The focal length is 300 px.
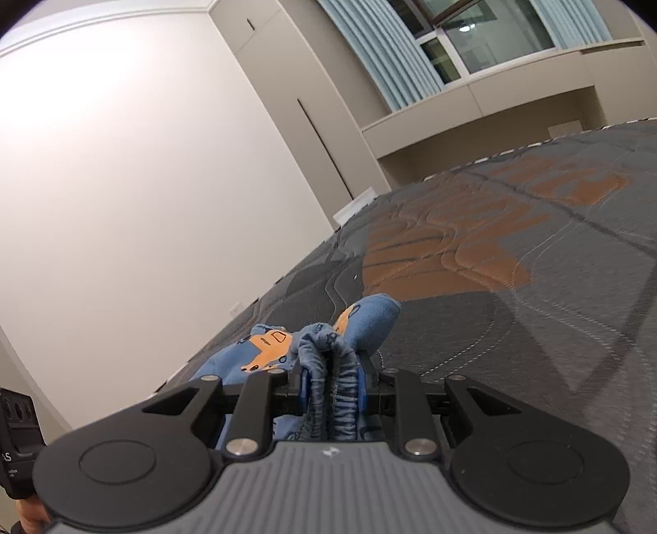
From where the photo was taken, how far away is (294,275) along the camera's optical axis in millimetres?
813

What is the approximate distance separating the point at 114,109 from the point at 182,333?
1.251m

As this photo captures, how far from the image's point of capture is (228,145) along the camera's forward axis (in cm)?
161.5

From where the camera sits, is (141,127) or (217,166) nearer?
(141,127)

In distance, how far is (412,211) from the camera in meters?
0.795

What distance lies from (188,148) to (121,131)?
0.408 meters

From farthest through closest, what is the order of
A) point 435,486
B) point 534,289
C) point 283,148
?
point 283,148
point 534,289
point 435,486

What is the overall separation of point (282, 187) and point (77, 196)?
1.241 metres

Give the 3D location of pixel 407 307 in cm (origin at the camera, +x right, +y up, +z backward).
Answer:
(9.6, -3.2, -39.6)

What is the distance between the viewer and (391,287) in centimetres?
46.7

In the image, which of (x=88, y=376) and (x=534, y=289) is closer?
(x=534, y=289)

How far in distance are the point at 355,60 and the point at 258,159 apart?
1024 mm

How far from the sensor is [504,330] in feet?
0.860

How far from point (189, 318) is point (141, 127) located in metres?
1.054

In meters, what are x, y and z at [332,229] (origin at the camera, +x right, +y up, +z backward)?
(-0.015, 0.381, -2.129)

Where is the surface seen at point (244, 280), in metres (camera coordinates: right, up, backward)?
(-0.490, 0.016, -1.619)

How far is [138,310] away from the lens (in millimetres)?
1194

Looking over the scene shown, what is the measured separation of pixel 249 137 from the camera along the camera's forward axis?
1726mm

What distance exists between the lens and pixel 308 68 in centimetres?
152.0

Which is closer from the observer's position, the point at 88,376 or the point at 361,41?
the point at 88,376

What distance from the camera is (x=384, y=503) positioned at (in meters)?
0.044

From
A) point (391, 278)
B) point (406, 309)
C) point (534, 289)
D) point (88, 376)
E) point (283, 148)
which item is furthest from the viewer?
point (283, 148)

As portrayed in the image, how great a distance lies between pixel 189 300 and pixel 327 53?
5.547 feet
